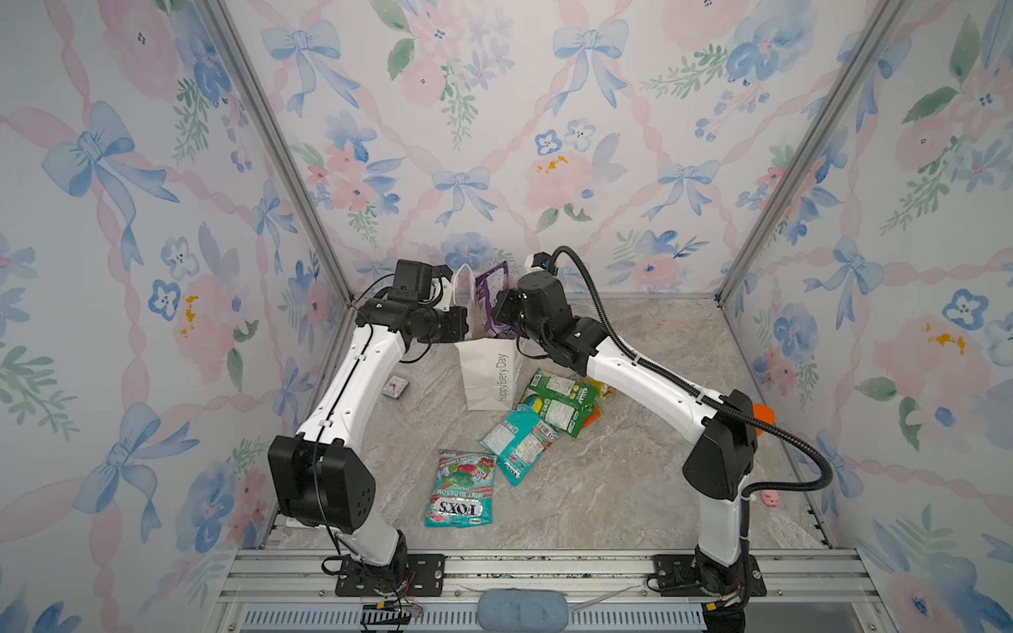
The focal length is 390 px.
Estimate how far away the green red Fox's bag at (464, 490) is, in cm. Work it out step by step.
True size ≈ 13.4 cm
Endpoints: (433, 488), (495, 492)
Size in the image = √((495 − 433)² + (492 − 488)²) = 62 px
Depth = focal length × true size / size in the image = 390 × 13.4 / 62 = 84.3 cm
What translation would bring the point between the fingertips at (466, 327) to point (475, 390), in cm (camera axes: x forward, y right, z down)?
7.2, 1.2, 14.2
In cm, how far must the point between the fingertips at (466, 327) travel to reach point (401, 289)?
22.6
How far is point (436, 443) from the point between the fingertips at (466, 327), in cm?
30.0
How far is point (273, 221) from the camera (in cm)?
90.4
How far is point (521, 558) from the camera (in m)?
0.784
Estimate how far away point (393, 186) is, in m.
0.994
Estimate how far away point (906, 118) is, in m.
0.692
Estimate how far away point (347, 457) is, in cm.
42.9
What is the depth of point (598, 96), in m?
0.840
